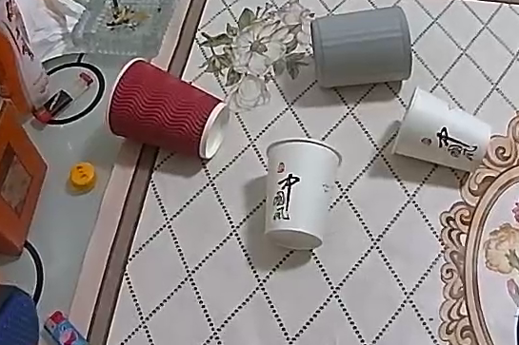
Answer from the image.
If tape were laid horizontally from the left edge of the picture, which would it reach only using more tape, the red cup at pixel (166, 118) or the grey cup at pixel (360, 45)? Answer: the grey cup
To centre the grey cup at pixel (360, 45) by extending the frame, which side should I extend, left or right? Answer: right
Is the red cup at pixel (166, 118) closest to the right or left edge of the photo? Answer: left
